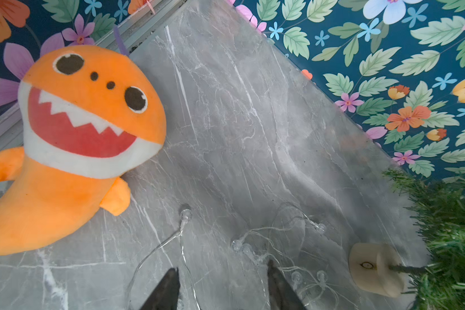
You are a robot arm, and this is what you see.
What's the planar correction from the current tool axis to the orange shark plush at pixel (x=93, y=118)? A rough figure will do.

109 millimeters left and 53 millimeters up

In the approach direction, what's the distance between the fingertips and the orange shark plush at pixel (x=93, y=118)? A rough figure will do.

roughly 95 millimeters

